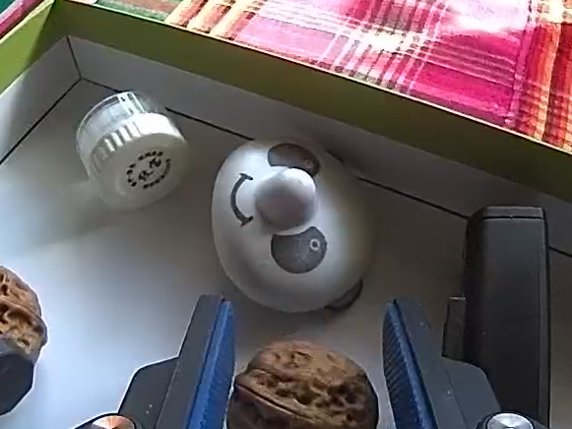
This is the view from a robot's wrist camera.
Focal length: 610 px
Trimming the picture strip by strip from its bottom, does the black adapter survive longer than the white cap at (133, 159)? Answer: no
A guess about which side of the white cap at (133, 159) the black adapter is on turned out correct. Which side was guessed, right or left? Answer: right
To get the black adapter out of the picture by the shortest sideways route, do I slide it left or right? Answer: right
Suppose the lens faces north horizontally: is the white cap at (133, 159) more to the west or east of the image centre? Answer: west
